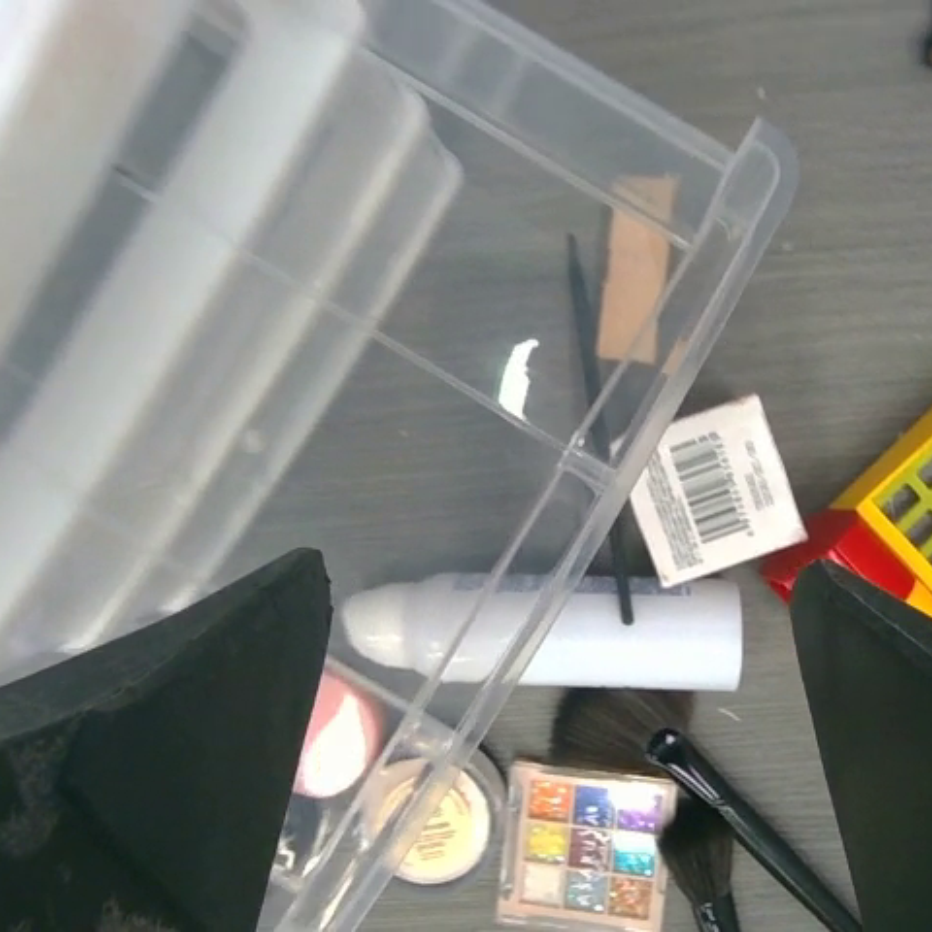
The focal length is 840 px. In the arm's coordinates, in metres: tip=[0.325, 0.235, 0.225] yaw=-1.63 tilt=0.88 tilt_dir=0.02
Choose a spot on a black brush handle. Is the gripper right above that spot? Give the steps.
Black brush handle: pixel (672, 756)
Spot straight below the gripper: (606, 524)
Offset right in the picture ~ 0.026 m
Offset up in the picture ~ -0.098 m
Picture right, in the arm's axes = (cos(yaw), sin(yaw)) = (cos(-1.63), sin(-1.63)) = (-0.059, -0.998)
Picture up, in the arm's axes = (-sin(yaw), cos(yaw)) = (0.998, -0.059)
Move = offset right * picture right + offset up * picture up = 0.026 * (-0.059, -0.998) + (-0.098) * (0.998, -0.059) = (-0.099, -0.020) m
Target = tip + move = (0.325, 0.235) + (-0.099, -0.020) = (0.226, 0.215) m
Length of the move = sqrt((-0.099)**2 + (-0.020)**2) = 0.101 m
Lined up (within 0.02 m)? 0.101 >= 0.02, so no
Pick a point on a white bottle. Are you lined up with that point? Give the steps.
White bottle: pixel (672, 651)
Spot straight below the gripper: (606, 524)
Offset right in the picture ~ 0.025 m
Offset up in the picture ~ -0.047 m
Picture right, in the arm's axes = (cos(yaw), sin(yaw)) = (cos(-1.63), sin(-1.63)) = (-0.059, -0.998)
Picture up, in the arm's axes = (-sin(yaw), cos(yaw)) = (0.998, -0.059)
Move = offset right * picture right + offset up * picture up = 0.025 * (-0.059, -0.998) + (-0.047) * (0.998, -0.059) = (-0.048, -0.022) m
Target = tip + move = (0.325, 0.235) + (-0.048, -0.022) = (0.277, 0.213) m
Length of the move = sqrt((-0.048)**2 + (-0.022)**2) = 0.053 m
Lined up (within 0.02 m)? 0.053 >= 0.02, so no
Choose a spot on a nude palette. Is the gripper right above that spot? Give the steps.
Nude palette: pixel (581, 882)
Spot straight below the gripper: (606, 524)
Offset right in the picture ~ -0.013 m
Offset up in the picture ~ -0.155 m
Picture right, in the arm's axes = (cos(yaw), sin(yaw)) = (cos(-1.63), sin(-1.63)) = (-0.059, -0.998)
Picture up, in the arm's axes = (-sin(yaw), cos(yaw)) = (0.998, -0.059)
Move = offset right * picture right + offset up * picture up = -0.013 * (-0.059, -0.998) + (-0.155) * (0.998, -0.059) = (-0.154, 0.022) m
Target = tip + move = (0.325, 0.235) + (-0.154, 0.022) = (0.171, 0.257) m
Length of the move = sqrt((-0.154)**2 + 0.022**2) = 0.156 m
Lined up (within 0.02 m)? 0.156 >= 0.02, so no
